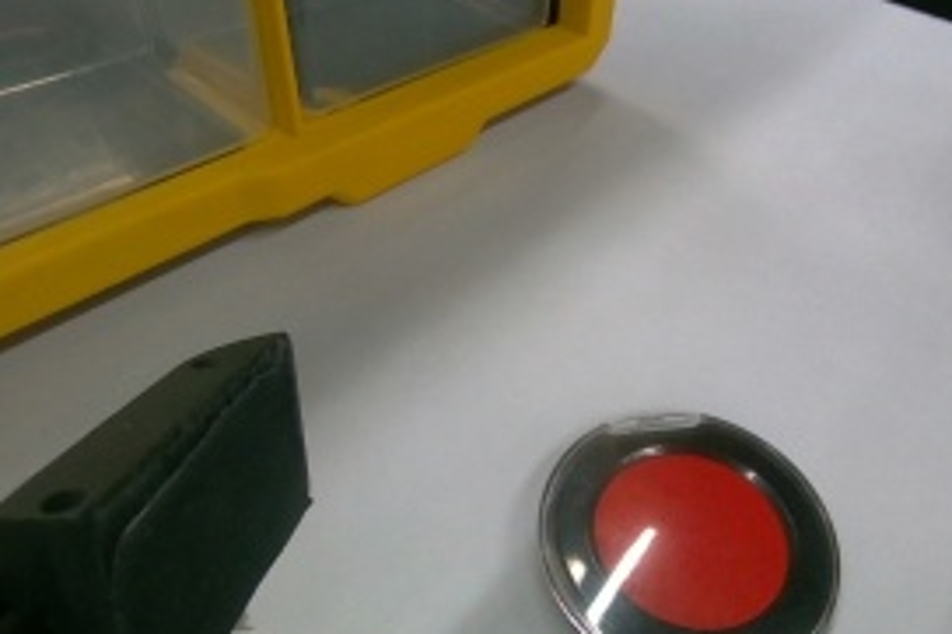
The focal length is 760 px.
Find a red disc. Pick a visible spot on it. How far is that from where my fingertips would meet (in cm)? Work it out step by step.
Where the fingertips would meet: at (635, 365), depth ≈ 11.4 cm
Red disc: at (687, 530), depth ≈ 15.7 cm
Forward = object depth − fingertip depth = 15.7 − 11.4 = 4.3 cm
Right of the fingertips ≈ 1.4 cm
Down from the fingertips ≈ 3.7 cm
Straight-line distance = √(forward² + right² + down²) = √(4.3² + 1.4² + 3.7²) = 5.8 cm
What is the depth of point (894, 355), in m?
0.213
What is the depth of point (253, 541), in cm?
7.8
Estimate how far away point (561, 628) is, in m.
0.147
